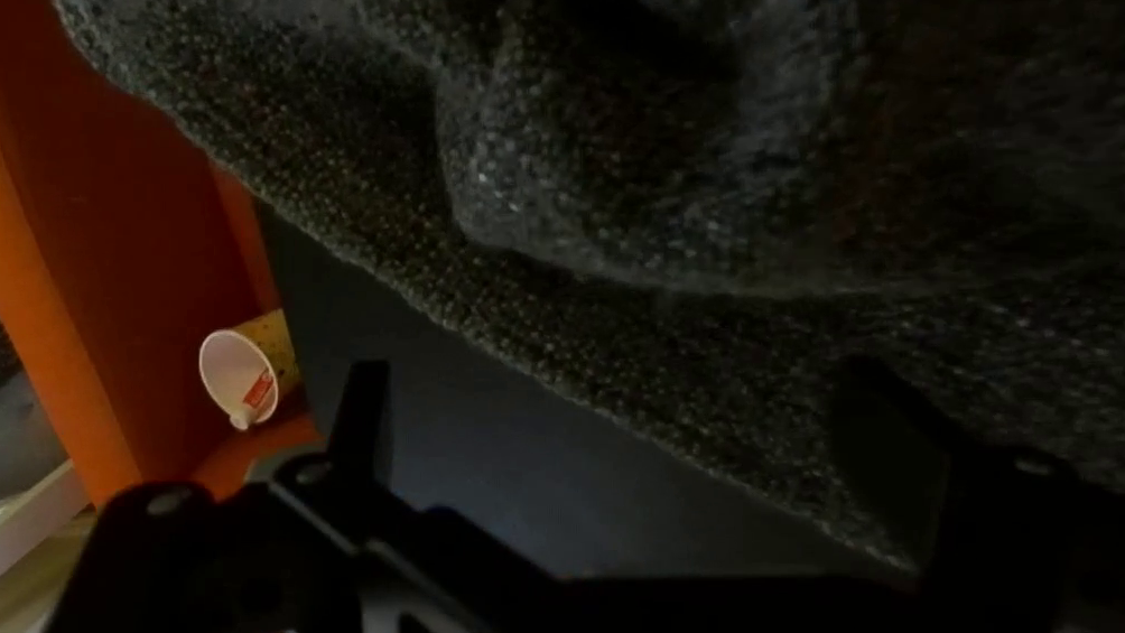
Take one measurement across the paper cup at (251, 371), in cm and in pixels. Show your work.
Real span ≈ 8.6 cm
Edges: (236, 327), (268, 418)
Span in the image = √((268 - 236)² + (418 - 327)²) = 96 px
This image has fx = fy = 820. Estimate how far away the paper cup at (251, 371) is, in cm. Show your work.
Distance = focal length × real span / span in the image = 820 × 8.6 / 96 = 73.5 cm
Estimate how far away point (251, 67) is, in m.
0.195
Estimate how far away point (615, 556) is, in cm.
22.0
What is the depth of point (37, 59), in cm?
68.5
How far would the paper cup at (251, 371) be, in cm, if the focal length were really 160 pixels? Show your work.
Distance = focal length × real span / span in the image = 160 × 8.6 / 96 = 14.3 cm
